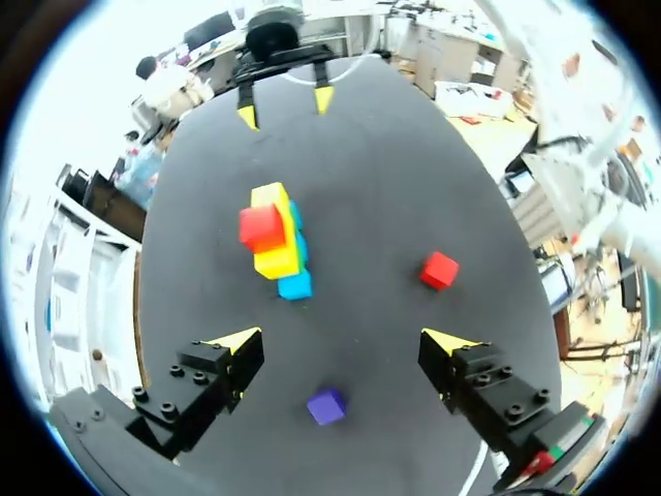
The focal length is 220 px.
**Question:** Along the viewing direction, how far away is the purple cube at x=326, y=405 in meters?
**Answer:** 0.184

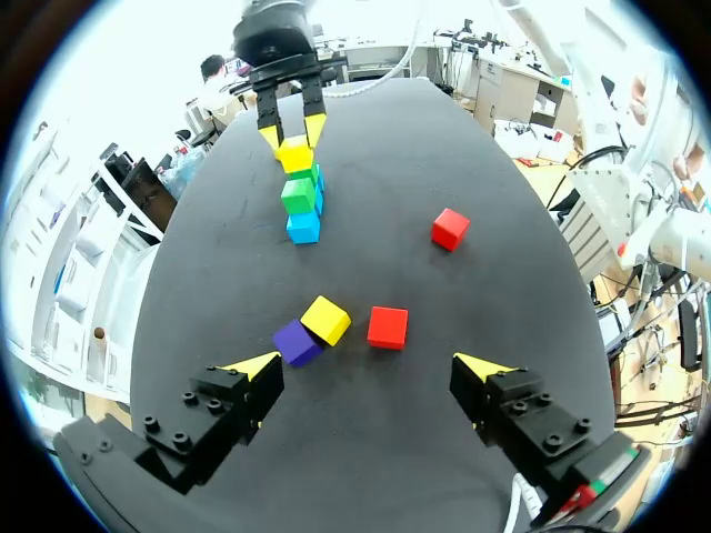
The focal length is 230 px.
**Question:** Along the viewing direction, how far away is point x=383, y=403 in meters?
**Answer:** 0.182

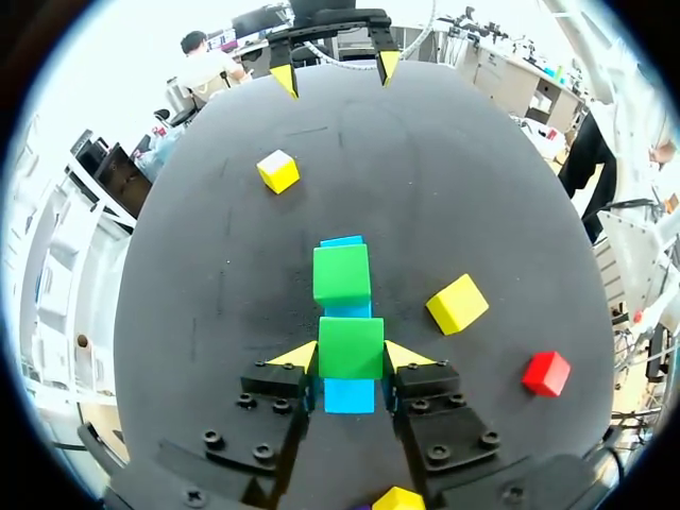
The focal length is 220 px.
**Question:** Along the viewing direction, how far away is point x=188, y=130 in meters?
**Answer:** 0.336

